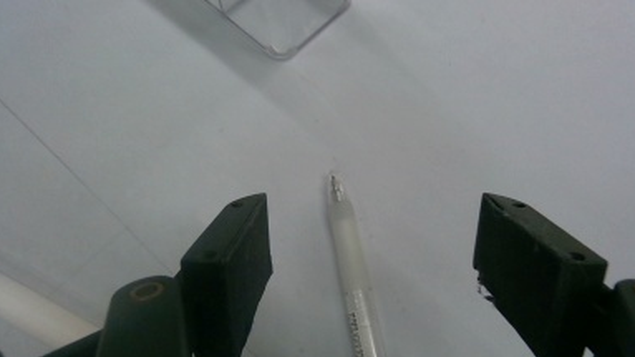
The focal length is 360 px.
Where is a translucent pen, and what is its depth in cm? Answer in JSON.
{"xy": [355, 283], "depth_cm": 15.3}
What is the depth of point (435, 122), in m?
0.188
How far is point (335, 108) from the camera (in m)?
0.184
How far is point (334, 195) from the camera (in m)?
0.167
